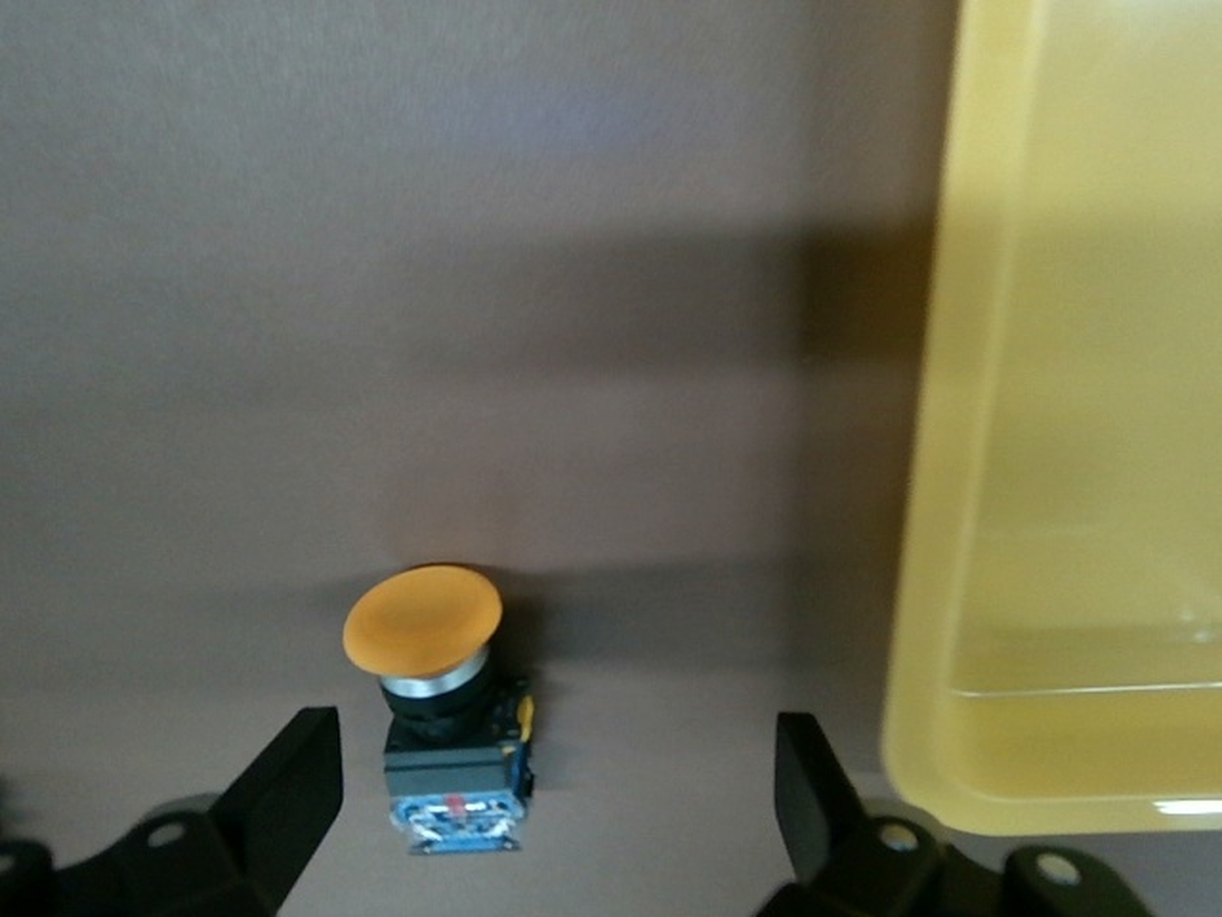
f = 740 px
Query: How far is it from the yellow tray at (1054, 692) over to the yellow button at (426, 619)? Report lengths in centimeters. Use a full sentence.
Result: In the real scene, the yellow tray at (1054, 692) and the yellow button at (426, 619) are separated by 17.5 cm, point to point.
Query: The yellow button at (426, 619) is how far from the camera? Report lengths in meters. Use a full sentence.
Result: The estimated depth of the yellow button at (426, 619) from the camera is 0.175 m.
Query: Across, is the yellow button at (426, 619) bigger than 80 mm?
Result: no
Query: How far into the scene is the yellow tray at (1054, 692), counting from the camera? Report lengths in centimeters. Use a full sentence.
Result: Along the camera's viewing axis, the yellow tray at (1054, 692) is 20.8 cm out.
